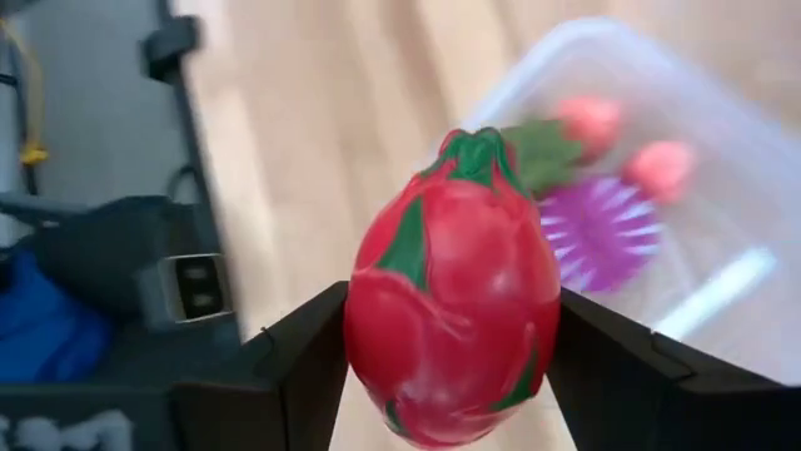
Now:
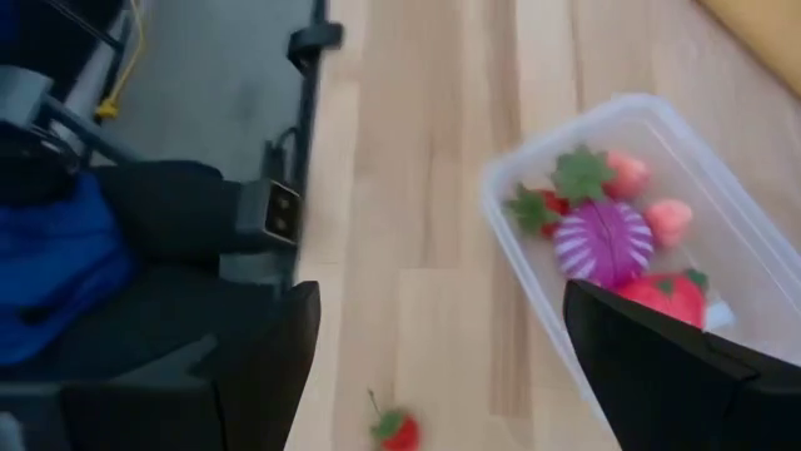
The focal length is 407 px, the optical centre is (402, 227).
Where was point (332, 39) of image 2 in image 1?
[192, 41]
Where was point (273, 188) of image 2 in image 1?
[177, 263]
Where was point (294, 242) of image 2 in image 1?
[229, 310]
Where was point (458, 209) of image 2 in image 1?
hidden
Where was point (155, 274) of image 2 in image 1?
[135, 332]
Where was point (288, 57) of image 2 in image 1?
[149, 74]
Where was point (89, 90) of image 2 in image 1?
[5, 143]
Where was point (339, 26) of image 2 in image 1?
[192, 19]
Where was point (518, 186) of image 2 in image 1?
hidden
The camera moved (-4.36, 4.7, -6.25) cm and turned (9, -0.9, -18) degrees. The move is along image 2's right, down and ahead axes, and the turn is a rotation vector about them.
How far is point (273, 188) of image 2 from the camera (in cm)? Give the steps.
In image 1: (177, 263)
Lens distortion: small
Without the rotation = (177, 263) rotated by (-9, 0.9, 18) degrees = (172, 256)
Shift in x = 172 − 273 = -101 px
Pixels from centre = 172 − 402 = -230 px
Depth = (focal length × move right − pixels from centre × move ahead) / shift = (407 × (-4.36) − (-230) × (-6.25)) / (-101) = (-1774.52 − 1437.5) / (-101) = -3212.02 / (-101) = 31.8 cm
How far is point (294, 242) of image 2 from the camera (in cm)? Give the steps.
In image 1: (229, 310)
Lens distortion: small
Without the rotation = (229, 310) rotated by (-9, 0.9, 18) degrees = (203, 318)
Shift in x = 203 − 294 = -91 px
Pixels from centre = 203 − 402 = -199 px
Depth = (focal length × move right − pixels from centre × move ahead) / shift = (407 × (-4.36) − (-199) × (-6.25)) / (-91) = (-1774.52 − 1243.75) / (-91) = -3018.27 / (-91) = 33.2 cm
